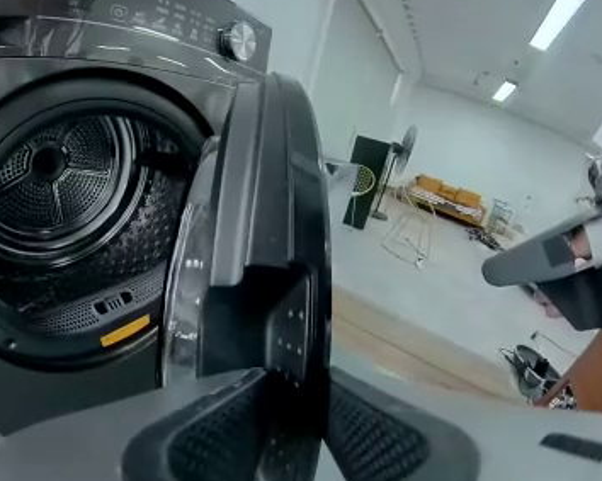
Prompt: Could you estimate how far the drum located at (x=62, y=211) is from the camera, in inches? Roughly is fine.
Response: around 22 inches

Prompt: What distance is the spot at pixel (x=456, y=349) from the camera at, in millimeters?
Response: around 1244 millimeters

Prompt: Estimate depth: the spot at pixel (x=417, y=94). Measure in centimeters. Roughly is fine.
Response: around 476 centimeters

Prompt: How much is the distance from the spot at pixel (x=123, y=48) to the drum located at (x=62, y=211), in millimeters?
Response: around 607 millimeters

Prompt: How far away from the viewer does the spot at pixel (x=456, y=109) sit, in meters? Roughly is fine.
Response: around 4.48 meters

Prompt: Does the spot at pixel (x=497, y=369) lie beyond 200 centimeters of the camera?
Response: no

